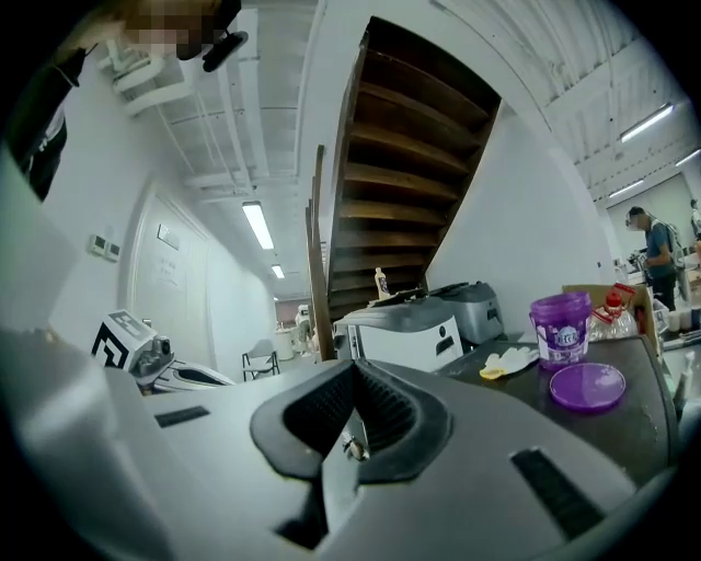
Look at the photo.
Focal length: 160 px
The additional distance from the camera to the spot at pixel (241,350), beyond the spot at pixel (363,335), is 1.38 metres.
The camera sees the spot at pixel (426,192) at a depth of 1.24 metres.
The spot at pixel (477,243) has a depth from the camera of 1.30 metres.
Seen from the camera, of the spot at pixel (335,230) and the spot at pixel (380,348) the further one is the spot at pixel (335,230).
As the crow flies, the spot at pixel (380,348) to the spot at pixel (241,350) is 2.47 metres.
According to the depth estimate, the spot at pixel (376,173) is 1.07 metres from the camera.
